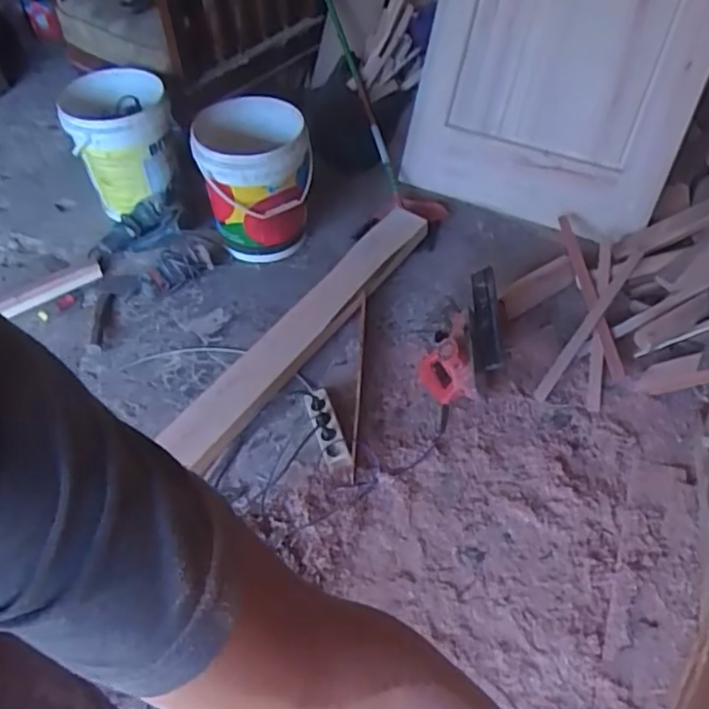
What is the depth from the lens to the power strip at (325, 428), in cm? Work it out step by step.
Edge pixels: (313, 391), (340, 466)
Actual size across the view: about 18.4 cm
Size in pixels = sqrt((340 - 313)^2 + (466 - 391)^2) = 80 px
Focal length: about 640 px
Distance from the camera = focal length * actual size / size in pixels = 640 * 18.4 / 80 = 147.2 cm
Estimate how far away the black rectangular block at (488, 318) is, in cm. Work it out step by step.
Edge pixels: (481, 269), (489, 371)
Actual size across the view: about 25.4 cm
Size in pixels = sqrt((489 - 481)^2 + (371 - 269)^2) = 102 px
Distance from the camera = focal length * actual size / size in pixels = 640 * 25.4 / 102 = 159.4 cm
